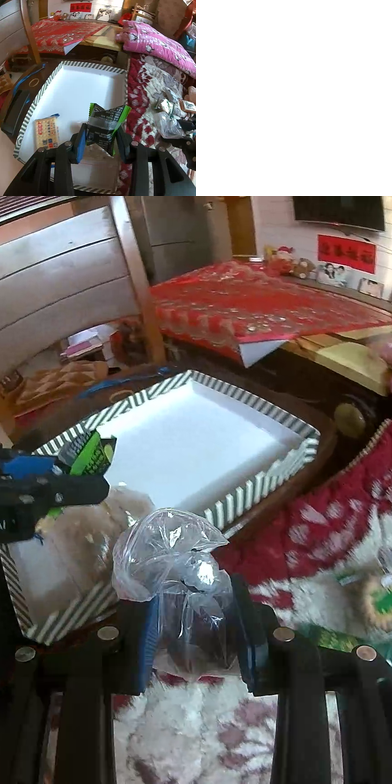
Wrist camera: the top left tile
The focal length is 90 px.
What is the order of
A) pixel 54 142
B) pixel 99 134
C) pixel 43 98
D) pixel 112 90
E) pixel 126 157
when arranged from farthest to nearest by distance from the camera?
pixel 112 90
pixel 43 98
pixel 54 142
pixel 99 134
pixel 126 157

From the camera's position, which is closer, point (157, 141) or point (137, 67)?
point (157, 141)

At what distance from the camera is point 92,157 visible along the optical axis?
140 mm

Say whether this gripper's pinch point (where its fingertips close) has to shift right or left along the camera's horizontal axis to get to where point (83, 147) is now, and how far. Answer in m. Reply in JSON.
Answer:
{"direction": "left", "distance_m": 0.020}

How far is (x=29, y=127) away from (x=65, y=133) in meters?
0.10

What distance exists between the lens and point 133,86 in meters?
0.32

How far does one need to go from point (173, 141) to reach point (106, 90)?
220 millimetres

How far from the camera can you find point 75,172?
0.454ft

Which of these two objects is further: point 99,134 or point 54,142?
point 54,142

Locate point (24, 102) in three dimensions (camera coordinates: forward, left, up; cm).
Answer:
(21.5, 22.4, -1.2)

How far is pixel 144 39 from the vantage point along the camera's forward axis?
0.37 m

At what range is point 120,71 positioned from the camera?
28.7cm

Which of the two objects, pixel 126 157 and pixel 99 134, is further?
pixel 99 134

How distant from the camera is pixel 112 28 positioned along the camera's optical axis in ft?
2.63

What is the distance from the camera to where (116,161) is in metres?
0.15

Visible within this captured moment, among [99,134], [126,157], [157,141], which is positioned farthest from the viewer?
[157,141]

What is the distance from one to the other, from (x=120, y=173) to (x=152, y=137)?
0.13m

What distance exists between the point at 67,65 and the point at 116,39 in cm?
36.2

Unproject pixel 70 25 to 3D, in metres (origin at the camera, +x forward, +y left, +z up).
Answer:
(0.794, 0.322, 0.842)

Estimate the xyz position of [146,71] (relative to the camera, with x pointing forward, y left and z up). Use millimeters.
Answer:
(378, -225, 126)

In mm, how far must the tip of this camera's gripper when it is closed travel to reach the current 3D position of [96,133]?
34

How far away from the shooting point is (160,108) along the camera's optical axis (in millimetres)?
235

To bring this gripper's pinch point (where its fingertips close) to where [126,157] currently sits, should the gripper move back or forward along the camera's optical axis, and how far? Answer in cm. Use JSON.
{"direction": "back", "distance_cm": 6.6}

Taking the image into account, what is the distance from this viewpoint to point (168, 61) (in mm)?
366

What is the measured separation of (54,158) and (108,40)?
619 millimetres

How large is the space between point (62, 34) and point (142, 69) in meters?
0.62

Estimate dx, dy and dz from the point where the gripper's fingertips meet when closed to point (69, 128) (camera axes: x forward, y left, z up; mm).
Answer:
(69, 72, -30)
